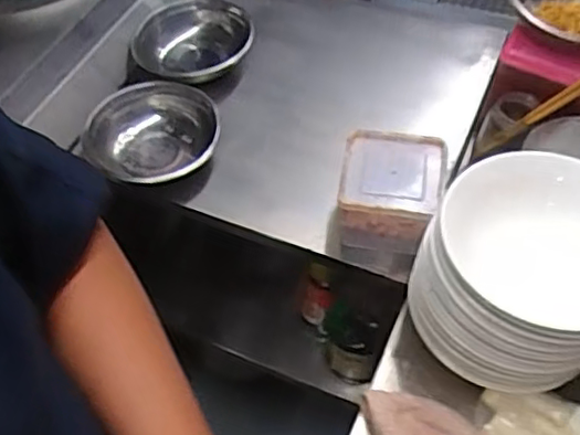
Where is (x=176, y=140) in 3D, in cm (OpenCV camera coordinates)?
(-15.6, -10.5, 91.9)

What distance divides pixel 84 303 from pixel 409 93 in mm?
697

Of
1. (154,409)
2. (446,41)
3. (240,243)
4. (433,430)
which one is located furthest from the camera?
(240,243)

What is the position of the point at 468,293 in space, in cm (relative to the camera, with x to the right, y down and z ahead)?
(15.7, 6.7, 60.3)

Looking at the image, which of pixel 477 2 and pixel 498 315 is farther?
pixel 477 2

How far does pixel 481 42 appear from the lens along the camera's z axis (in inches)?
41.12

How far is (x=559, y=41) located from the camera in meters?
0.785

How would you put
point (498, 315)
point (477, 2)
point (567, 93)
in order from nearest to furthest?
point (498, 315), point (567, 93), point (477, 2)

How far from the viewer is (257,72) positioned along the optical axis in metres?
1.031

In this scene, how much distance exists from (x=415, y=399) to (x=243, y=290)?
57.3cm

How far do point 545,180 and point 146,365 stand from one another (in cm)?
46.4

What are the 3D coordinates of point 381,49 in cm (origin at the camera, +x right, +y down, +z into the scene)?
(13.9, -25.6, 103.4)

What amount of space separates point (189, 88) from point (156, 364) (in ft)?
1.942

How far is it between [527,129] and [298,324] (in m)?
0.540

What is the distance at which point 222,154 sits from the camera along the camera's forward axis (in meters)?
0.899

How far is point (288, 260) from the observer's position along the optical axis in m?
1.220

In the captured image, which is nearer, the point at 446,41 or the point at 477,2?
the point at 446,41

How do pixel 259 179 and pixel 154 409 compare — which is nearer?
pixel 154 409

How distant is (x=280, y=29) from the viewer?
3.541 feet

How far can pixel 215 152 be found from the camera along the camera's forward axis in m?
0.889

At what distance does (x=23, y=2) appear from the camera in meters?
1.073

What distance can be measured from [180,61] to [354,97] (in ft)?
0.920

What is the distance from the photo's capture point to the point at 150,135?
36.32 inches
